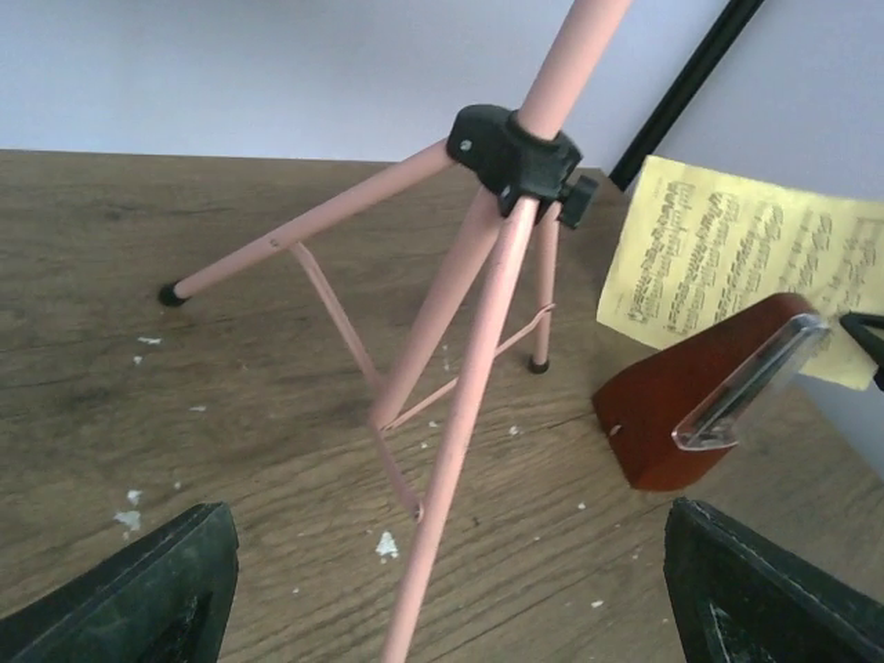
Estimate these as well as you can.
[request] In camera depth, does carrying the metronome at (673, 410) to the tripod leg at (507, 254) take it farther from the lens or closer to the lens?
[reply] Closer.
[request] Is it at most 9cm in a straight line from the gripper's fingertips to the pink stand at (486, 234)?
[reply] No.
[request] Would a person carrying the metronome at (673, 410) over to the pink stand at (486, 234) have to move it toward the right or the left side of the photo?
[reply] Left.
